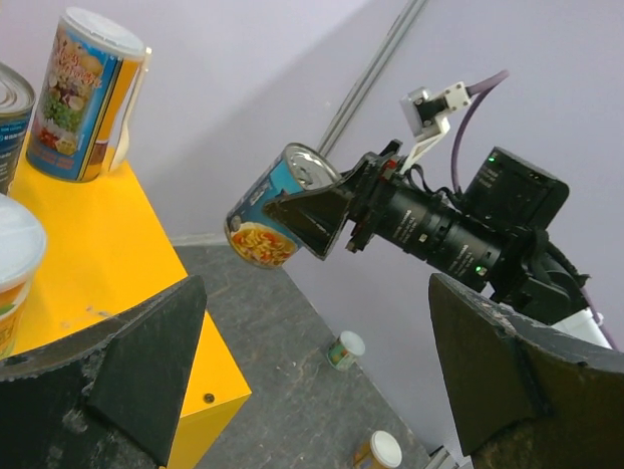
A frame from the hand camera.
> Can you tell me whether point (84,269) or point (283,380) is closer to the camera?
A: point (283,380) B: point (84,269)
B: point (84,269)
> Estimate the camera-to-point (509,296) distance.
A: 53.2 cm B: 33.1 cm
B: 33.1 cm
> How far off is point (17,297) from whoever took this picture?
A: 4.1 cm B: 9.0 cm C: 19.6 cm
C: 19.6 cm
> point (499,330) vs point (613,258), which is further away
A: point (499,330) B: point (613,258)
B: point (613,258)
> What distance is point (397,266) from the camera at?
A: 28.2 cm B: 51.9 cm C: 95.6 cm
C: 95.6 cm
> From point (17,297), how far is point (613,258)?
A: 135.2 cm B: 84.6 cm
B: 84.6 cm
